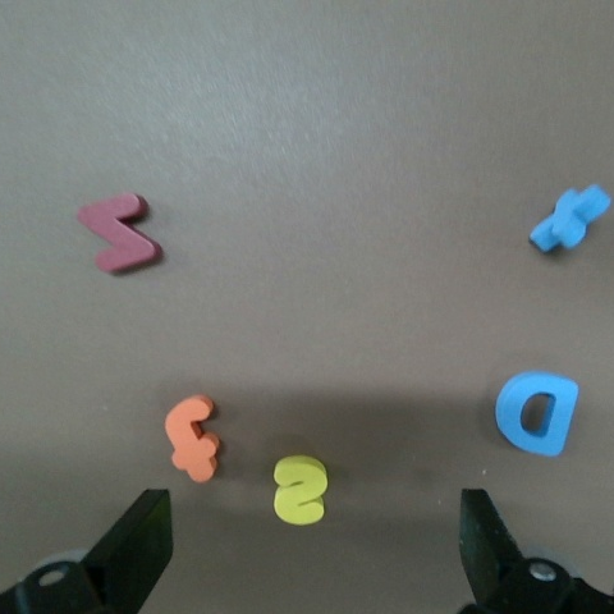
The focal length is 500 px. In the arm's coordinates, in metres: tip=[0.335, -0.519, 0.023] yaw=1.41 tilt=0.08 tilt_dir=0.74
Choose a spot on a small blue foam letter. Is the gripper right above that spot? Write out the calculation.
Small blue foam letter: pixel (546, 441)
Where the gripper would land: (317, 466)
Error right in the picture ≈ 0.090 m
Error up in the picture ≈ 0.006 m
Picture right, in the arm's axes = (cos(yaw), sin(yaw)) = (cos(1.41), sin(1.41)) = (0.160, 0.987)
Picture up, in the arm's axes = (-sin(yaw), cos(yaw)) = (-0.987, 0.160)
Move = error right × picture right + error up × picture up = 0.090 × (0.160, 0.987) + 0.006 × (-0.987, 0.160) = (0.008, 0.090) m
Target = tip + move = (0.335, -0.519) + (0.008, 0.090) = (0.343, -0.429) m
Distance to move = √(0.008² + 0.090²) = 0.090 m
Lined up (within 0.02 m)? 0.090 ≥ 0.02, so no
